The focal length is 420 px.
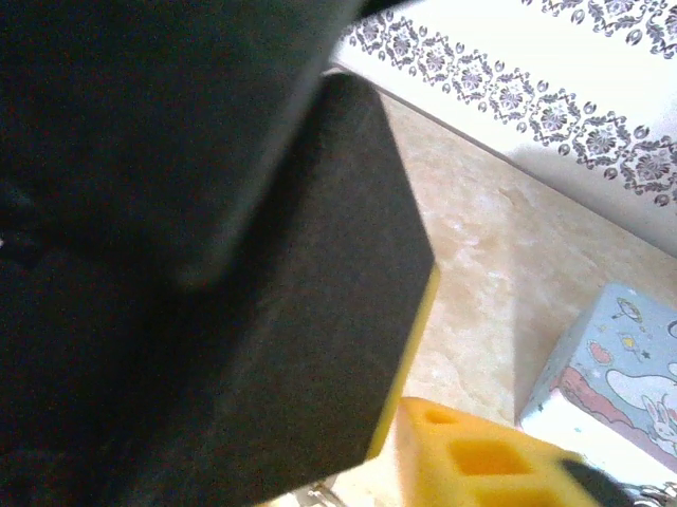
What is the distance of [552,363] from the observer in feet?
1.054

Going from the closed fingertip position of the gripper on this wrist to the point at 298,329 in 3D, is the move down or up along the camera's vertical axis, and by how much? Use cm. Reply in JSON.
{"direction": "up", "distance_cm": 2.7}

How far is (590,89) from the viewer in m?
0.459

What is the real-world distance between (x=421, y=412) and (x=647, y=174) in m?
0.519

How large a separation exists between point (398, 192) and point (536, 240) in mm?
452

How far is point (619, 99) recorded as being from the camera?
1.460 feet

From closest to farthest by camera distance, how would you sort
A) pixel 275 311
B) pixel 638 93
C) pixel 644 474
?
1. pixel 275 311
2. pixel 644 474
3. pixel 638 93

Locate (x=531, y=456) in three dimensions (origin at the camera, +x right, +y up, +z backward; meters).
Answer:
(0.030, -0.031, -0.064)

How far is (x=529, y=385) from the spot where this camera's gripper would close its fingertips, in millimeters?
305

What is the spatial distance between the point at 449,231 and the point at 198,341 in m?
0.432

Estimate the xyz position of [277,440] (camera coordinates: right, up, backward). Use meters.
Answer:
(-0.007, -0.022, -0.049)

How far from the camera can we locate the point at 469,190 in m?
0.505

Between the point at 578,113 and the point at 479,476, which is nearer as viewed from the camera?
the point at 479,476

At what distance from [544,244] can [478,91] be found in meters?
0.230

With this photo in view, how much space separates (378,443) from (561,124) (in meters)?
0.538

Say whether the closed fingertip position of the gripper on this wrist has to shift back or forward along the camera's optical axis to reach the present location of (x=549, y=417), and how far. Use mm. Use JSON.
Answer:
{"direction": "forward", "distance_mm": 187}

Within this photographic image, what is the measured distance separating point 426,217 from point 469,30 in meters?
0.257

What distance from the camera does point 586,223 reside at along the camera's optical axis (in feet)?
1.600

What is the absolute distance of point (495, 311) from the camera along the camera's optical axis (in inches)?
15.37

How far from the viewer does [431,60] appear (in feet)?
1.888

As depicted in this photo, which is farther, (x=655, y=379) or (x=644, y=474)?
(x=655, y=379)

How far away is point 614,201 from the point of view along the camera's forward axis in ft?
1.632

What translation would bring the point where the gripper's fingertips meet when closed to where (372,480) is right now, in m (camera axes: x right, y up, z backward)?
(0.023, -0.118, -0.191)

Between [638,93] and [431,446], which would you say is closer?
[431,446]

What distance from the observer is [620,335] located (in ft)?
0.965

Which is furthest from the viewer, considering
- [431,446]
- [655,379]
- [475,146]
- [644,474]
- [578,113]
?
[475,146]

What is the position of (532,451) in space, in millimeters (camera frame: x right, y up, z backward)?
(31, -31, -66)
